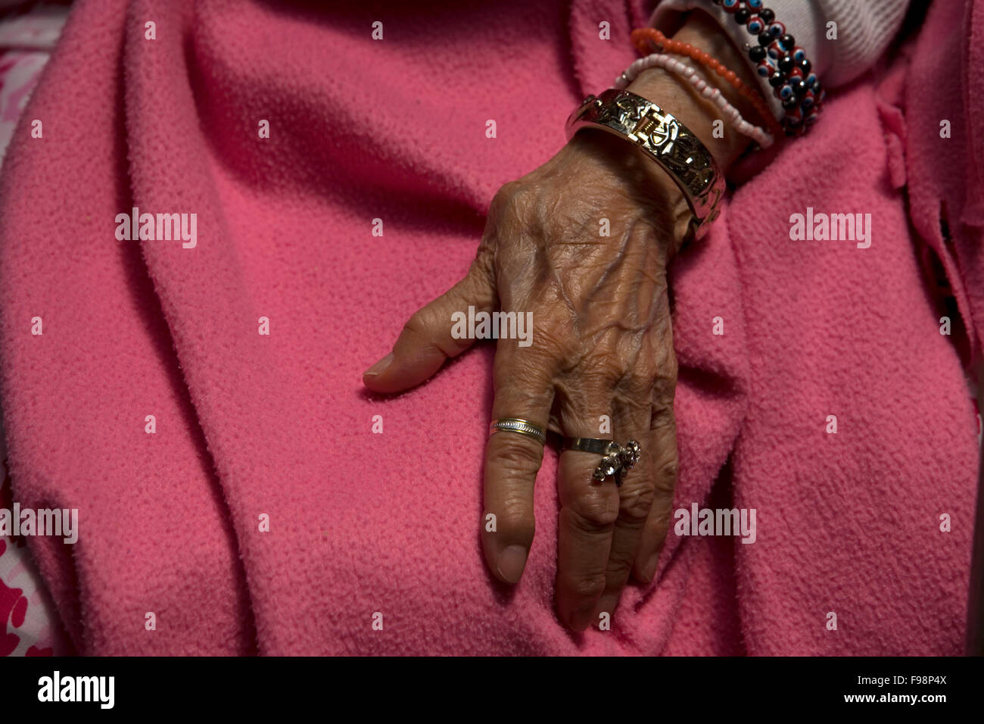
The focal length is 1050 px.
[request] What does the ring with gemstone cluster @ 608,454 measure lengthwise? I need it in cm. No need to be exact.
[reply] 2 cm.
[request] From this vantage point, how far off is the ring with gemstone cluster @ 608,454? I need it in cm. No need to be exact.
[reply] 31 cm.
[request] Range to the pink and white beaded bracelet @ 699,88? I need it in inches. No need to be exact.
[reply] 14 in.
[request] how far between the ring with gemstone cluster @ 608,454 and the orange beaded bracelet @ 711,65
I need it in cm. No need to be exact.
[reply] 14 cm.
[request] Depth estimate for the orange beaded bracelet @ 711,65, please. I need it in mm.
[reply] 348 mm.
